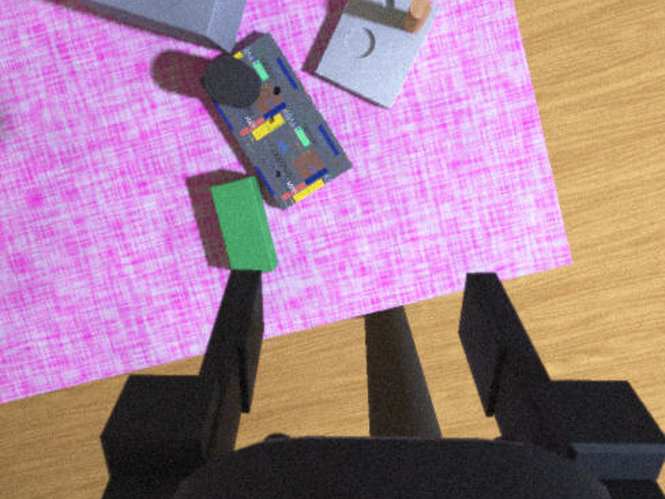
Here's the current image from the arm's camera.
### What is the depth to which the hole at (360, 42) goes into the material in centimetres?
0.4

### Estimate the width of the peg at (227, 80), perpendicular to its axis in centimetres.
3.2

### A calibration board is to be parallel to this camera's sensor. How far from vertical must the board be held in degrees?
79

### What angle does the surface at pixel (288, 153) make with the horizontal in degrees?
0

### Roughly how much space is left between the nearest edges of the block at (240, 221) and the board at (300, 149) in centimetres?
0.4

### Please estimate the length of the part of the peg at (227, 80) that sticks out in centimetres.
3.8

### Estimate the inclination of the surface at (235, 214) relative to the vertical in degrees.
90

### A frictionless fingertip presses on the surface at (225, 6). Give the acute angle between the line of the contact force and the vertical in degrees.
90

